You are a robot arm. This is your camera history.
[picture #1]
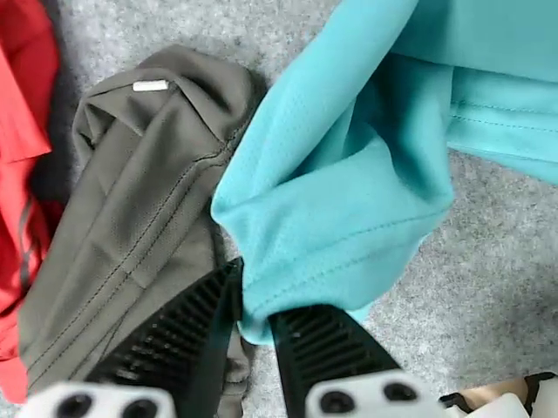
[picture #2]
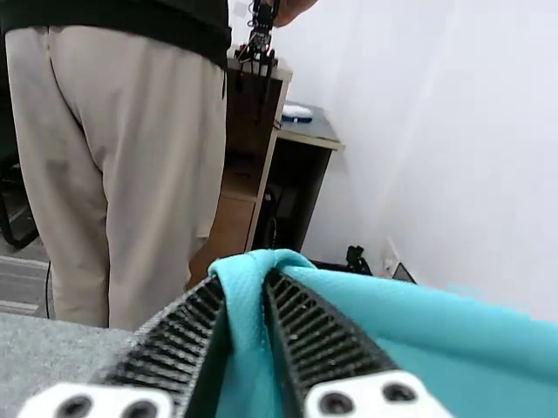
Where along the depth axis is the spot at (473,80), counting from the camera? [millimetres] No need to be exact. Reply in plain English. About 867mm.
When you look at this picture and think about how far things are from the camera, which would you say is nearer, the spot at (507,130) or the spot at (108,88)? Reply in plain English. The spot at (108,88) is closer to the camera.
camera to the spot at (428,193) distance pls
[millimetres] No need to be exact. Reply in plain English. The camera is 1014mm from the spot at (428,193).
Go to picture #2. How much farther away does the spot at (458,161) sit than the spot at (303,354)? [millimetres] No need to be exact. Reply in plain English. My estimate is 819mm.
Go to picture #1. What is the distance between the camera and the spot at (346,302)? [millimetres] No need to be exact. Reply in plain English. Maybe 111mm.
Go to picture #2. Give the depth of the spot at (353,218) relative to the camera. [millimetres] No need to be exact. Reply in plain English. Its depth is about 1292mm.
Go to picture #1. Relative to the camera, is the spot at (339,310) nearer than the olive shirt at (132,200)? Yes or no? Yes.
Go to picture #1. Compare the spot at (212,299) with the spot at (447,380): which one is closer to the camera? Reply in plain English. The spot at (212,299).
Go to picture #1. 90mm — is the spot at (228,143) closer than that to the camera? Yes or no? No.
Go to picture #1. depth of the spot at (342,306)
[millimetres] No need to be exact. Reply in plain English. It's 111mm away.
